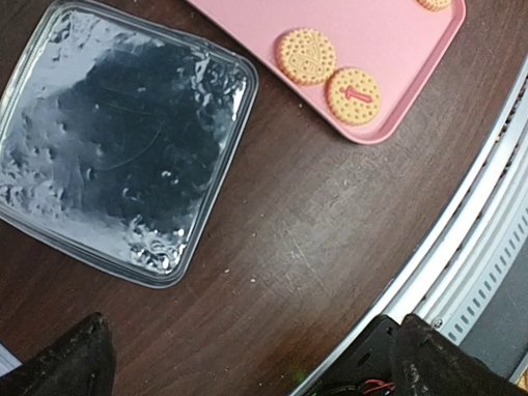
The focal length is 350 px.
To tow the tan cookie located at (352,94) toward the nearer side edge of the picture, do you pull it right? Yes
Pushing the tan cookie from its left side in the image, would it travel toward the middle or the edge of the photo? The edge
